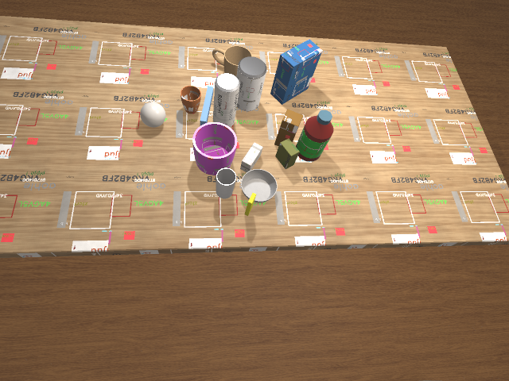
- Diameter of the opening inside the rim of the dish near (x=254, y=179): 7.7 cm
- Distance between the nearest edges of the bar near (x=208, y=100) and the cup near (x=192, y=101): 0.9 cm
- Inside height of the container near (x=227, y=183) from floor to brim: 6.4 cm
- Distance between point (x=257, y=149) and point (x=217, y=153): 9.4 cm
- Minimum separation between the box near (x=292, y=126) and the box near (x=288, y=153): 1.0 cm
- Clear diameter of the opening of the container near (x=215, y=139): 8.4 cm
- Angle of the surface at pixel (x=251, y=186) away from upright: 90°
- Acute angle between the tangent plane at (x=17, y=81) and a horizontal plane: 0°
